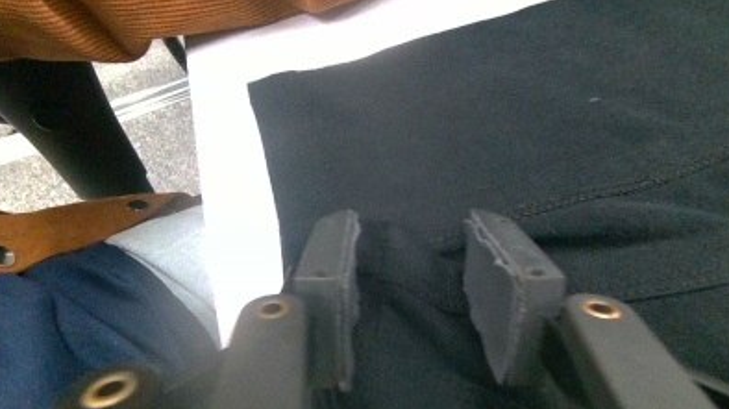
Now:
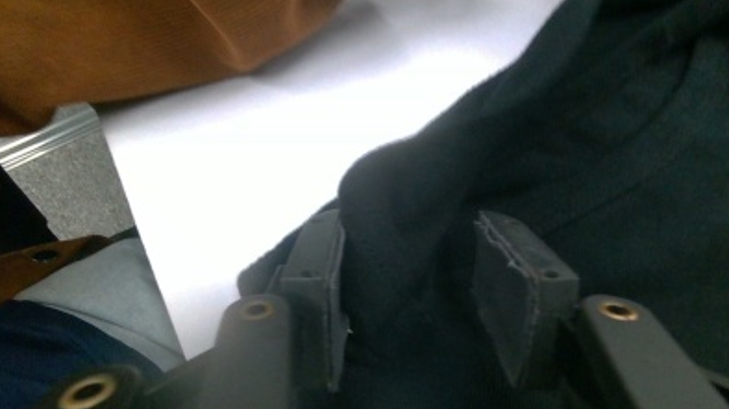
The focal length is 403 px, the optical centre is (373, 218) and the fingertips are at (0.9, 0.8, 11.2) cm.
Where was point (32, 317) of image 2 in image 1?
[115, 262]
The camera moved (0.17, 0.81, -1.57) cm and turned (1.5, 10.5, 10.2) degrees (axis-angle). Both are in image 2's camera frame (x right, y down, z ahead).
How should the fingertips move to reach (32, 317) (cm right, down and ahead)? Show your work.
Match in image 1: (115, 262)
Lens distortion: small
Without the rotation = (115, 262) rotated by (-1.5, -10.5, -10.2) degrees = (10, 340)
Shift in y = 340 - 317 = 23 px
Pixels from centre = 340 - 218 = 122 px
Depth = (focal length × move down - pixels from centre × move ahead) / shift = (403 × 0.81 - 122 × (-1.57)) / 23 = (326.43 - (-191.54)) / 23 = 517.97 / 23 = 22.5 cm
Right of the camera ≈ -19.3 cm
Down from the camera ≈ 5.6 cm
Offset = (right, down, depth) - fingertips = (-19.3, 5.6, 22.5) - (0.9, 0.8, 11.2) = (-20.2, 4.8, 11.3) cm
Between the fingers? no
